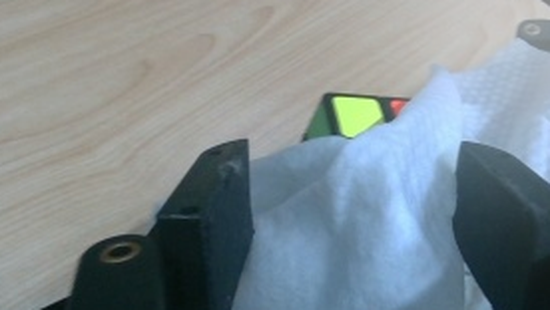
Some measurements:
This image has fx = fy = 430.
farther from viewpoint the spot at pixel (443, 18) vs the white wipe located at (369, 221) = The spot at pixel (443, 18).
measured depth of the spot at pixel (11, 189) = 187 mm.
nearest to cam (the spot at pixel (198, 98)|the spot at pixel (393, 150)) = The spot at pixel (393, 150).
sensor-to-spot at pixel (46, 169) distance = 194 mm.
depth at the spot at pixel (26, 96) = 214 mm.
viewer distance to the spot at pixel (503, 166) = 82 mm.
